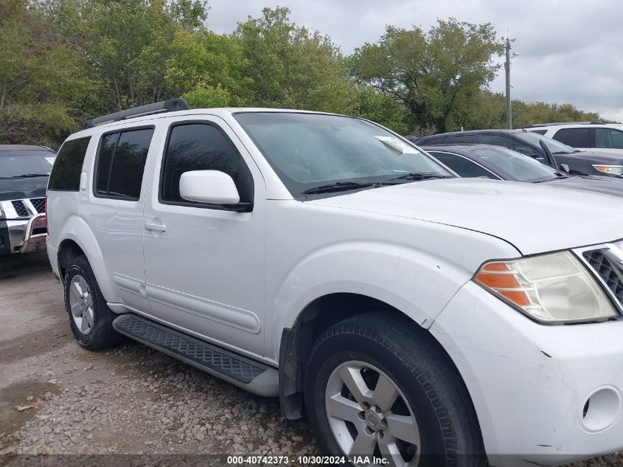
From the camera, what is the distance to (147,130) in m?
3.83

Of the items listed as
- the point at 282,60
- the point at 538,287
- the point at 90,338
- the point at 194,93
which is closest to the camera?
the point at 538,287

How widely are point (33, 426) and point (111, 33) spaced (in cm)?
2471

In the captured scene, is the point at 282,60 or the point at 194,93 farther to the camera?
the point at 282,60

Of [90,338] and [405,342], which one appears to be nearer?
[405,342]

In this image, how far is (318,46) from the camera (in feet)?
75.5

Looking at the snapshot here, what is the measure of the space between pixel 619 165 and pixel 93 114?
22598mm

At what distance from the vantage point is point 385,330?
7.21 feet

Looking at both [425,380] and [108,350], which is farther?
[108,350]

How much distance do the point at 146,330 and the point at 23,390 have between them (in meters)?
0.96

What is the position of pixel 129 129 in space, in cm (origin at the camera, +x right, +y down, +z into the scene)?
(-136, -78, 404)

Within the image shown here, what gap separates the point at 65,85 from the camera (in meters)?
21.8

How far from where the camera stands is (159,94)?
26.0 meters

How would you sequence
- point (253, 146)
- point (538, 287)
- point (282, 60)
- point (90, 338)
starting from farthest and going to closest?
point (282, 60)
point (90, 338)
point (253, 146)
point (538, 287)

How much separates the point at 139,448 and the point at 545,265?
2295 millimetres

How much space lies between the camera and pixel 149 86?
2573cm

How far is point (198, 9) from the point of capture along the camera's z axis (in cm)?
2873

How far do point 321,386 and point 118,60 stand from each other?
83.5ft

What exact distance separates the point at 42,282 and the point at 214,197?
549cm

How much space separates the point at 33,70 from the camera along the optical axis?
20.5 metres

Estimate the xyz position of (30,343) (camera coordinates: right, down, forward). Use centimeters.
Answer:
(-247, 97, 476)

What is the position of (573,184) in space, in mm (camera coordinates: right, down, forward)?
(2995, -564, 6184)

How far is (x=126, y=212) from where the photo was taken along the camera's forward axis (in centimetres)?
376
